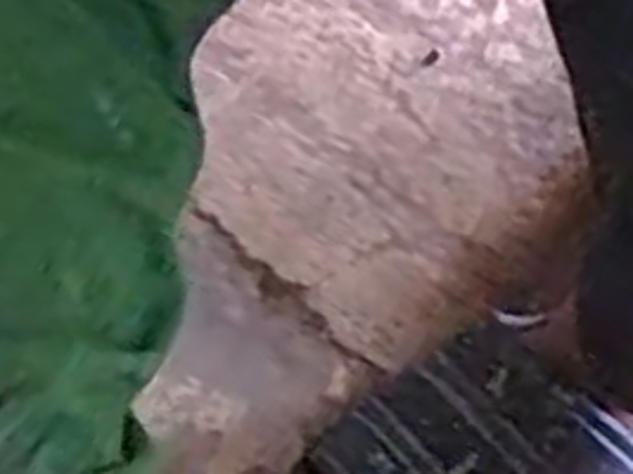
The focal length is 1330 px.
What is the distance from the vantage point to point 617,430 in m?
0.434

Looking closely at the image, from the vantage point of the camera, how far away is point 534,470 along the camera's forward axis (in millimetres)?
441

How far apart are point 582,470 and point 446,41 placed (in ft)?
0.993

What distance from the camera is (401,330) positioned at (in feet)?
1.836

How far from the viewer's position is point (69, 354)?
0.292 meters

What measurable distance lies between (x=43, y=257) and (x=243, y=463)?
9.19 inches

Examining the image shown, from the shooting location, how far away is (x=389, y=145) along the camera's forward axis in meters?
0.633

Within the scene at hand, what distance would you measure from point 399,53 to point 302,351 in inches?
7.70

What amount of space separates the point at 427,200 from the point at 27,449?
0.353 m

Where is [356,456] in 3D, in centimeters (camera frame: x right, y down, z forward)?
(1.4, 7.8, 46.6)

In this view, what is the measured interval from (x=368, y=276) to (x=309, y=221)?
0.039m

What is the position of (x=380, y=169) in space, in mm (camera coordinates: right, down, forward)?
(30, -31, 622)

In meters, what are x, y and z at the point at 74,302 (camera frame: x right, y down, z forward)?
(-0.054, 0.015, 0.297)

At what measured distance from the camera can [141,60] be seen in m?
0.312

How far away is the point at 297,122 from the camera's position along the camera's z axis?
0.639 metres

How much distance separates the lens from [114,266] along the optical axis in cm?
30.6

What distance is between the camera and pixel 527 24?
0.699 metres
